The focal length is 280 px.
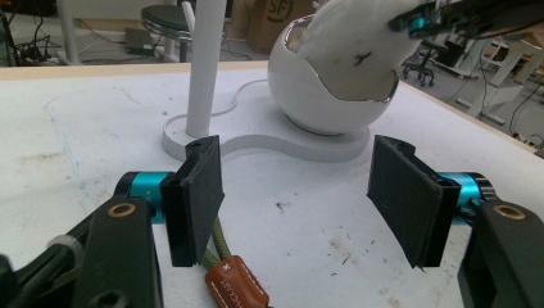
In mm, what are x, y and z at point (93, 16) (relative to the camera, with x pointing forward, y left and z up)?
(1511, 982, 756)

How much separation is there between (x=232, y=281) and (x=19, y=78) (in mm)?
302

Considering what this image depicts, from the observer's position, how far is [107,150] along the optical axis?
0.226 m

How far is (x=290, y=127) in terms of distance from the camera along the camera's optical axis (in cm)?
30.3

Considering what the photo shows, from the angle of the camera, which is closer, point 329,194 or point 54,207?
point 54,207

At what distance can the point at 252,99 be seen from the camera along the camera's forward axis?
335 millimetres

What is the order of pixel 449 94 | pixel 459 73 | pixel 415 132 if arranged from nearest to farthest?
1. pixel 415 132
2. pixel 449 94
3. pixel 459 73

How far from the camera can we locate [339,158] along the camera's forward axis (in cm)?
29.4

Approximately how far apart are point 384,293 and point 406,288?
0.065 ft

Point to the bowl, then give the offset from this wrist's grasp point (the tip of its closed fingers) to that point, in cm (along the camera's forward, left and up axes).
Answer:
(321, 96), offset (13.9, -3.5, 5.9)

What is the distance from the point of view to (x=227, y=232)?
0.192 meters

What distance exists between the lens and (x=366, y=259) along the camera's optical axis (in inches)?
8.01

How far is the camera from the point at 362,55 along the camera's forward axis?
268 mm

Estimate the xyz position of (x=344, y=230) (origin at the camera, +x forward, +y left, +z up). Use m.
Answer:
(0.221, -0.057, -0.061)

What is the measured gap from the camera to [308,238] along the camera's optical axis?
0.207m

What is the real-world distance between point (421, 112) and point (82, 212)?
52.0 centimetres

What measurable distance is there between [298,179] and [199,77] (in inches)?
4.84

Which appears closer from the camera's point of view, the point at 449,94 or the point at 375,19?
the point at 375,19
